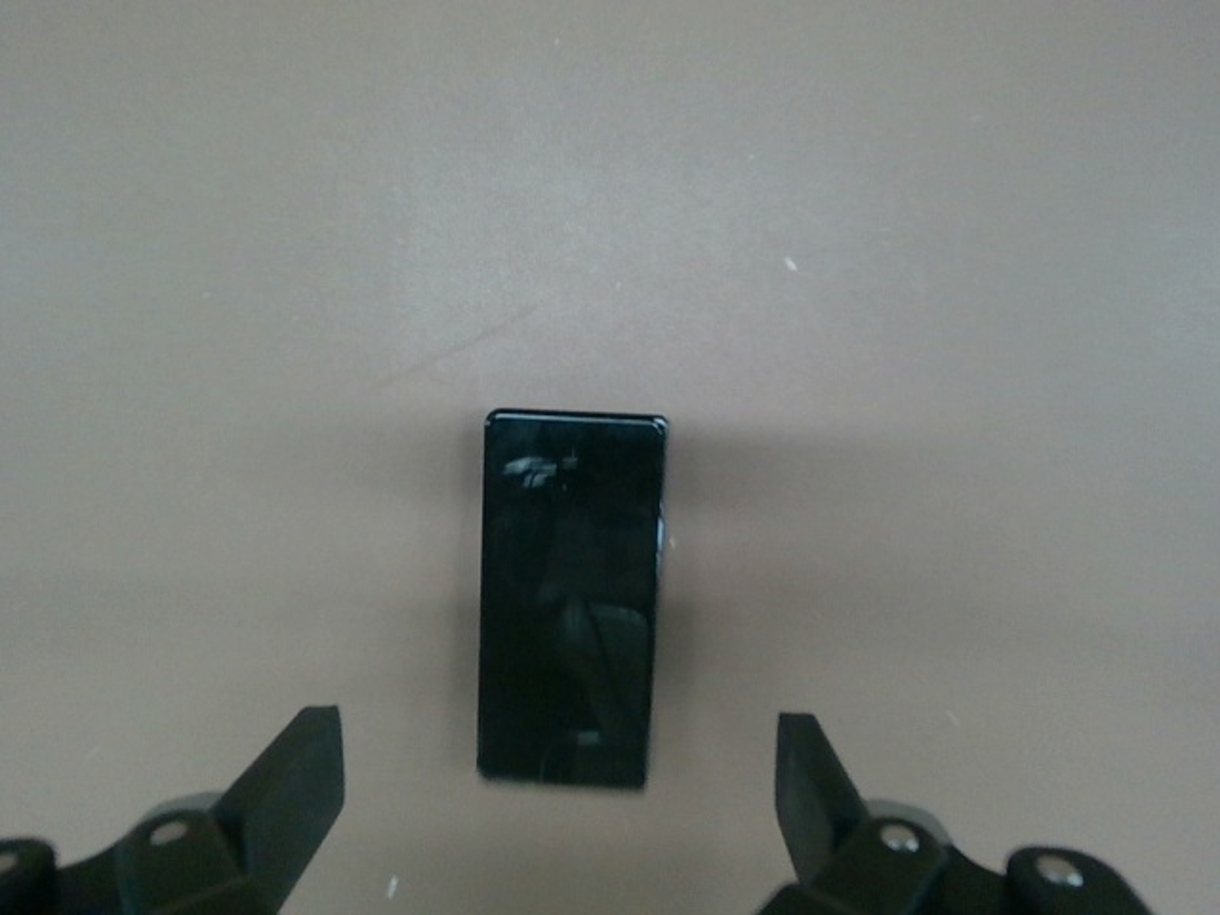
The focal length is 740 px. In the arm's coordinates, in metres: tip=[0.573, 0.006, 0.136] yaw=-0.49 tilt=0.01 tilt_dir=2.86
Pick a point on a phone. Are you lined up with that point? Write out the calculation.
Phone: pixel (574, 523)
Where the gripper would land: (587, 574)
Error right in the image ≈ -0.005 m
Error up in the image ≈ 0.021 m
Image right, in the arm's axes = (cos(yaw), sin(yaw)) = (cos(-0.49), sin(-0.49)) = (0.882, -0.471)
Image up, in the arm's axes = (-sin(yaw), cos(yaw)) = (0.471, 0.882)
Move = error right * image right + error up * image up = -0.005 * (0.882, -0.471) + 0.021 * (0.471, 0.882) = (0.005, 0.021) m
Goal = tip + move = (0.573, 0.006) + (0.005, 0.021) = (0.578, 0.027) m
Length of the move = sqrt(0.005^2 + 0.021^2) = 0.022 m
Lined up (within 0.02 m)? 0.022 >= 0.02, so no
